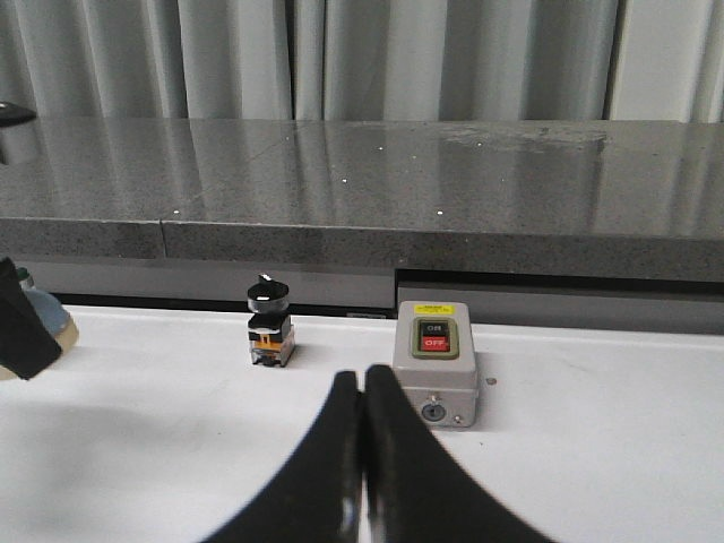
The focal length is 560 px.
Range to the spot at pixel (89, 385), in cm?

The spot at pixel (89, 385) sits about 45.2 centimetres away.

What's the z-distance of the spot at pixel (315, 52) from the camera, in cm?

Somewhere near 105.8 centimetres.

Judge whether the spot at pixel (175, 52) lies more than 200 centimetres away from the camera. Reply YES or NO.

NO.

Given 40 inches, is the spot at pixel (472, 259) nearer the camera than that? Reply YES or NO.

YES.

